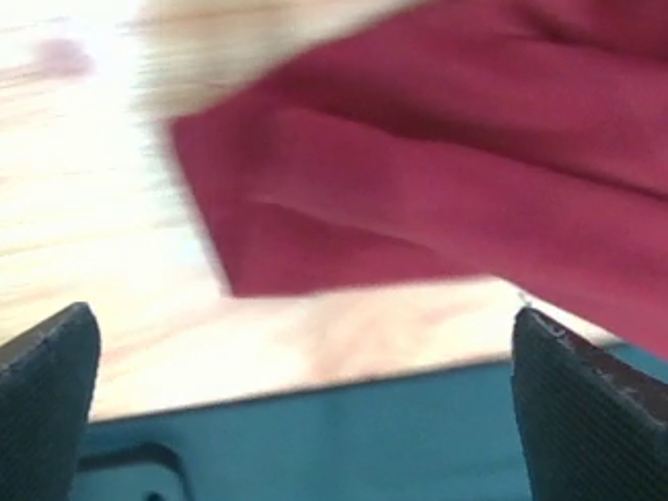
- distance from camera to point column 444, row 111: 207 mm
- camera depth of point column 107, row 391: 255 mm
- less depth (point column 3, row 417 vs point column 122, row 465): Point column 3, row 417
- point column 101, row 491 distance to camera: 261 mm
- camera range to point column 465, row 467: 273 mm
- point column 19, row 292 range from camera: 237 mm
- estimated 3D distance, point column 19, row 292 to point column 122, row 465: 65 mm
